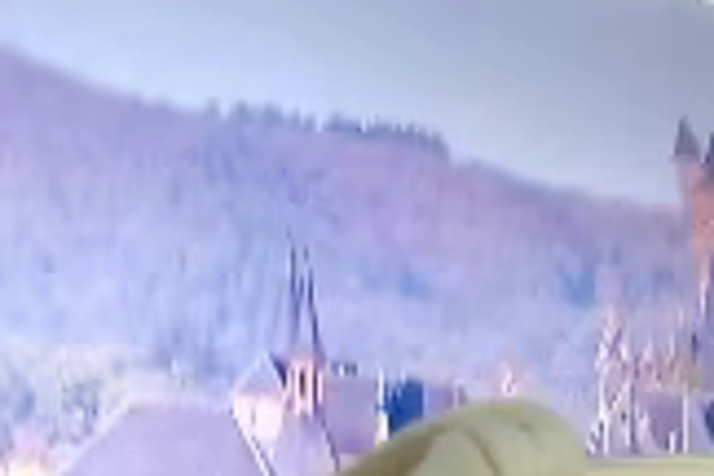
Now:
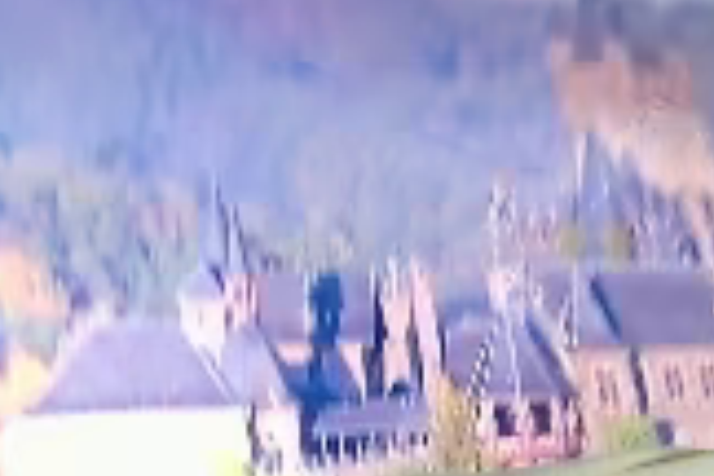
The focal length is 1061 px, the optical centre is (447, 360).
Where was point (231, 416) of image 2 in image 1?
out of view
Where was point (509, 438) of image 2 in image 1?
out of view
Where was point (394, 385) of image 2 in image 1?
out of view
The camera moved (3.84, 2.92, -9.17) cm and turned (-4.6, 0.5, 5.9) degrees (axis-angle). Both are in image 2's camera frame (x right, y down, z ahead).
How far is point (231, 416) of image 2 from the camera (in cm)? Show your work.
Match in image 1: out of view, so can't triangulate
Estimated depth ~ 48.4 cm
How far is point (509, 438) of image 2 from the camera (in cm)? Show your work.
Match in image 1: out of view, so can't triangulate
Estimated depth ~ 53.3 cm
